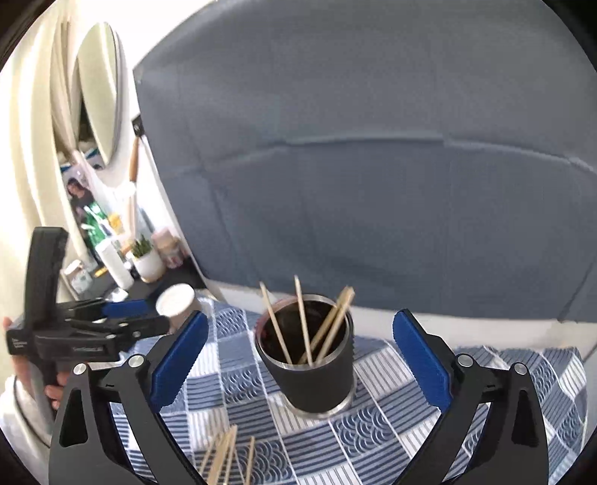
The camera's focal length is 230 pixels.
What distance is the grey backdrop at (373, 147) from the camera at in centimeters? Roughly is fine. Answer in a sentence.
It's 26 cm away.
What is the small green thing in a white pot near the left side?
A potted plant
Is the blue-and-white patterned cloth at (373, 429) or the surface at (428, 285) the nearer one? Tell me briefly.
Should be the blue-and-white patterned cloth at (373, 429).
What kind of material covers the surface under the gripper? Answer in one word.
Cloth
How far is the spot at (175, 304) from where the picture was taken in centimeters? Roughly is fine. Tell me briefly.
Approximately 44 cm.
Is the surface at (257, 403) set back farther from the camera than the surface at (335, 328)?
yes
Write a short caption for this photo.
Two gripper jaws with blue pads reach toward a black cup of wooden sticks on a patterned cloth.
